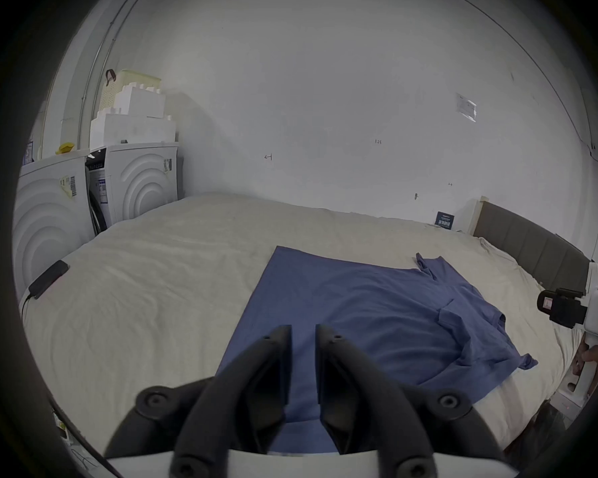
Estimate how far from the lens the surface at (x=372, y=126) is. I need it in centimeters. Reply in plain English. The estimated depth of the surface at (x=372, y=126) from the camera is 96.4 cm.
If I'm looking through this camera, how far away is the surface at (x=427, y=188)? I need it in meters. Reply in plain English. The surface at (x=427, y=188) lies at roughly 1.071 m from the camera.
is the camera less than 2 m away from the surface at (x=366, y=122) yes
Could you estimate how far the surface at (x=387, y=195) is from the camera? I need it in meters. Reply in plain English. The surface at (x=387, y=195) lies at roughly 1.118 m from the camera.
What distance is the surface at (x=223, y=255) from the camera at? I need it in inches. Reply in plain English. The surface at (x=223, y=255) is at a depth of 18.3 in.
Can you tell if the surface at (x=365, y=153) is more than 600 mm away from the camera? yes
